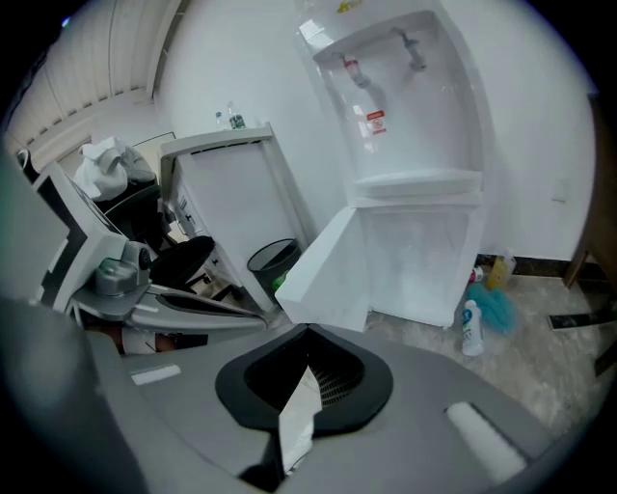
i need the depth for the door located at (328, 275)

19.2 cm.

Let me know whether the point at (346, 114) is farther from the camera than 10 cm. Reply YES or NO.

YES.

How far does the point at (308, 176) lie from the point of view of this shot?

62.7 cm.

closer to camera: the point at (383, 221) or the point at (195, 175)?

The point at (383, 221).

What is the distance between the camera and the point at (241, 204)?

57.3 cm.

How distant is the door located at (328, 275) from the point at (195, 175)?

55.3 cm.

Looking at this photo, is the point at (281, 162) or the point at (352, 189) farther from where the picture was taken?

The point at (281, 162).

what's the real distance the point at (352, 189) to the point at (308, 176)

40.0 cm.

